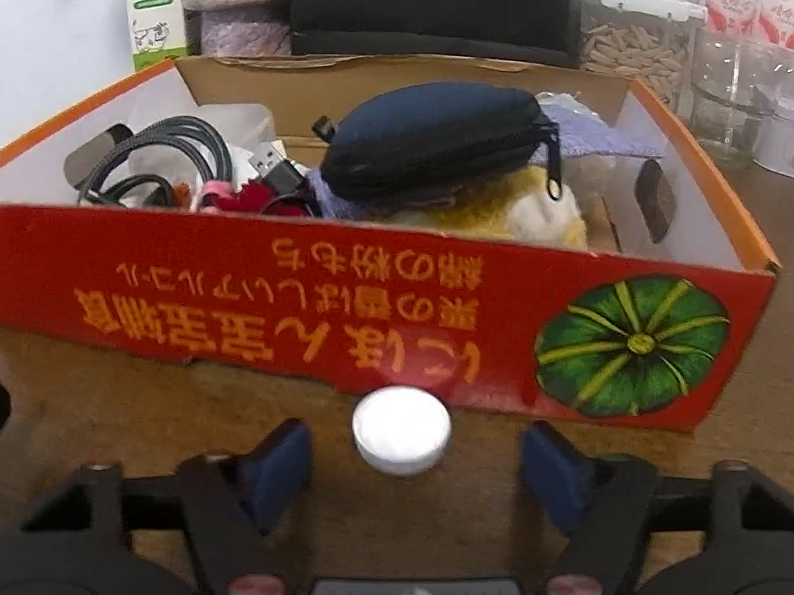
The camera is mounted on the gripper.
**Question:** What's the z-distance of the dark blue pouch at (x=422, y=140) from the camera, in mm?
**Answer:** The camera is 146 millimetres from the dark blue pouch at (x=422, y=140).

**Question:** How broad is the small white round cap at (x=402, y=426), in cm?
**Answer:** 3.0 centimetres

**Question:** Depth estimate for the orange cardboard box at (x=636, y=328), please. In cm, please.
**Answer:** About 14.9 centimetres.

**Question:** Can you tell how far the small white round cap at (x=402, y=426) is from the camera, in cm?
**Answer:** It's about 16.5 centimetres away.

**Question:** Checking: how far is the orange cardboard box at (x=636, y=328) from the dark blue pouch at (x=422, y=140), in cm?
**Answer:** Looks like 8.1 centimetres.

